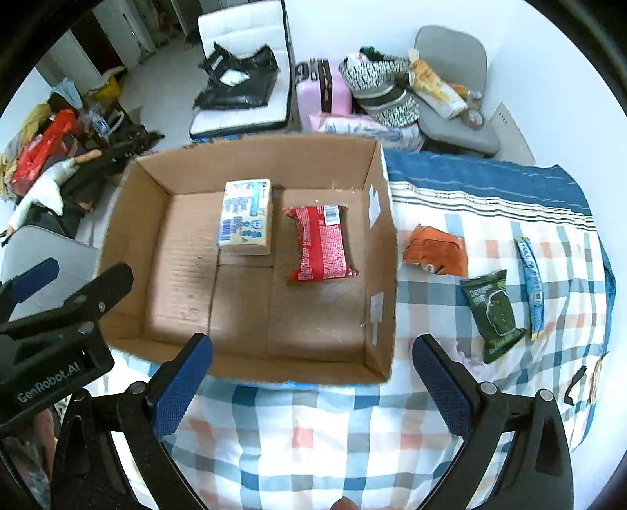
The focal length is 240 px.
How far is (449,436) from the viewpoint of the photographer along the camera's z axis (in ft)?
0.791

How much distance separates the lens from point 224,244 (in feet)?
0.926

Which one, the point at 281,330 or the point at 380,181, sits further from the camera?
the point at 281,330

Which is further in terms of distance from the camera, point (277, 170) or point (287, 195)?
point (287, 195)

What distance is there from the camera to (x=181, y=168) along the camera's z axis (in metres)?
0.287

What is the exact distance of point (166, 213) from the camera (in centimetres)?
34.2

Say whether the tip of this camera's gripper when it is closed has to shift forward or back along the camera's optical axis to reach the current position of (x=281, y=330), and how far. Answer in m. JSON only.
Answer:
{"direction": "forward", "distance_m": 0.161}

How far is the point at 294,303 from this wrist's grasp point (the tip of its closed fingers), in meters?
0.172

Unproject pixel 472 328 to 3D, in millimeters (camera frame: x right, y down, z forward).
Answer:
(227, 87, 282)

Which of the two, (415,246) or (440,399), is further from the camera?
(415,246)

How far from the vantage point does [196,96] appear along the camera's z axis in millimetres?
1512

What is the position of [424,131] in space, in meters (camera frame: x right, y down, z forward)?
(0.453, -0.550, 0.790)

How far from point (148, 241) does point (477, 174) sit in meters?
0.573

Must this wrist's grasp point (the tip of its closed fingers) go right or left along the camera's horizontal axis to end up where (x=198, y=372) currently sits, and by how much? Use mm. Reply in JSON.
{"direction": "left", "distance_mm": 48}

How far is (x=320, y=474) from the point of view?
0.771ft

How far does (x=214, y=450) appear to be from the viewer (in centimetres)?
24.3

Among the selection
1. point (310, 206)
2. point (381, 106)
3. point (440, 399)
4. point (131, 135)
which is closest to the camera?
point (440, 399)

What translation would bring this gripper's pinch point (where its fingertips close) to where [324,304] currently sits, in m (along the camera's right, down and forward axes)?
(0.014, 0.009, 0.168)

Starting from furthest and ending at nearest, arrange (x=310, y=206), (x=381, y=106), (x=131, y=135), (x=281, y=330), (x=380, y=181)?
(x=131, y=135)
(x=381, y=106)
(x=310, y=206)
(x=281, y=330)
(x=380, y=181)

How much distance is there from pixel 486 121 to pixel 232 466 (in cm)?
143.4

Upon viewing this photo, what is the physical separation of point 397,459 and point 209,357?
0.310 m

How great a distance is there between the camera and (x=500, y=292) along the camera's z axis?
0.843 feet

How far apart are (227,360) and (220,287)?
0.342 ft

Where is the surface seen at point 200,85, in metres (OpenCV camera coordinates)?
(-1.019, -1.652, 1.559)

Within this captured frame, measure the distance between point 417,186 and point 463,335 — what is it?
0.772 ft

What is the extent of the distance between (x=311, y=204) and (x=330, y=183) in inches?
1.63

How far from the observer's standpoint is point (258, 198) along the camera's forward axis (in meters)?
0.292
